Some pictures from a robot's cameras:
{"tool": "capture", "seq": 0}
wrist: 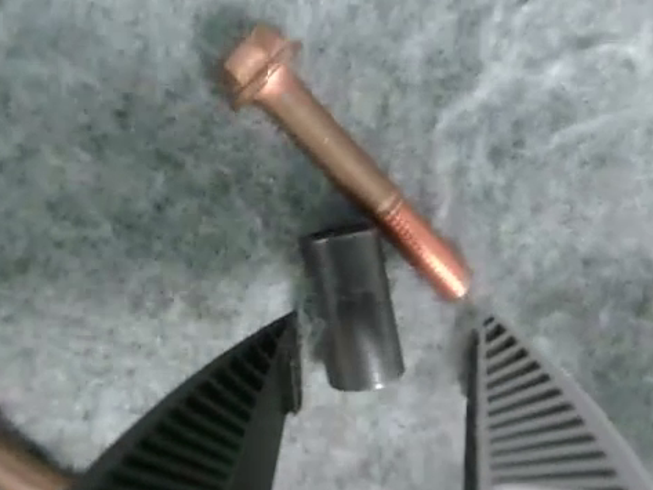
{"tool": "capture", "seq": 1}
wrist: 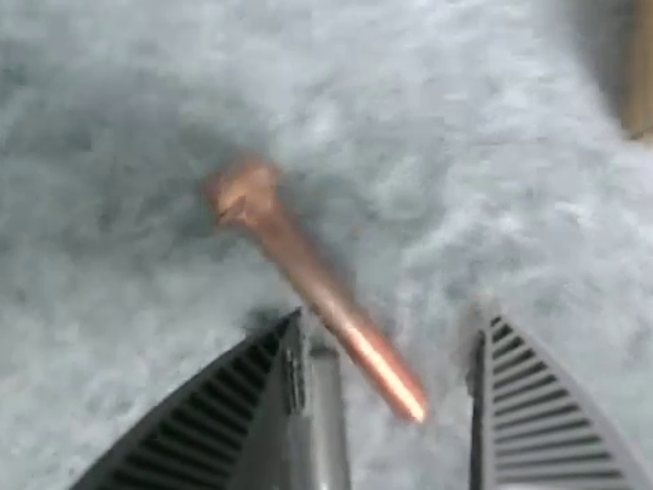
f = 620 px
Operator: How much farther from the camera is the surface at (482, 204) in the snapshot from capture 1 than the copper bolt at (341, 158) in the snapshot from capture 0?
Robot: 34 mm
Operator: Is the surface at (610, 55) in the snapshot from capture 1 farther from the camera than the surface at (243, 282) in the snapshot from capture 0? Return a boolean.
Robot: True
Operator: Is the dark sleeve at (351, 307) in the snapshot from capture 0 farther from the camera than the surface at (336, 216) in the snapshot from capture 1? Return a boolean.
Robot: False
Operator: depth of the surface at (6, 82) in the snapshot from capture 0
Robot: 134 mm
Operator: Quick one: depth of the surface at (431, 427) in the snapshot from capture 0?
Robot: 150 mm
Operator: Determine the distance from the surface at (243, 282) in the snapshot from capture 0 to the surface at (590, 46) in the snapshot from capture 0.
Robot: 99 mm
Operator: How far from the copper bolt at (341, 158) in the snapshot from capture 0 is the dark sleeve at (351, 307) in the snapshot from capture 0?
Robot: 32 mm
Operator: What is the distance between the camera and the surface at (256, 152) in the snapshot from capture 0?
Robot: 141 mm
